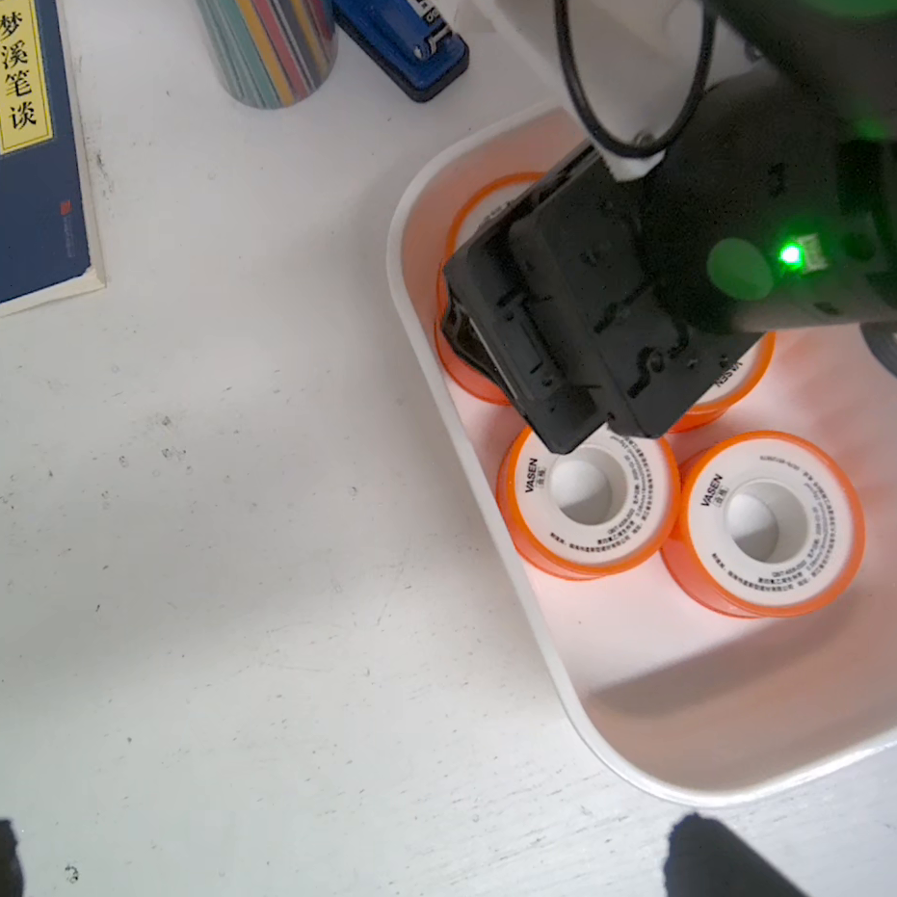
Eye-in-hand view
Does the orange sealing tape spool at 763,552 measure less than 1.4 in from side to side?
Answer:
no
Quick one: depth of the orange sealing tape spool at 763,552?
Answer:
The depth is 27.6 cm.
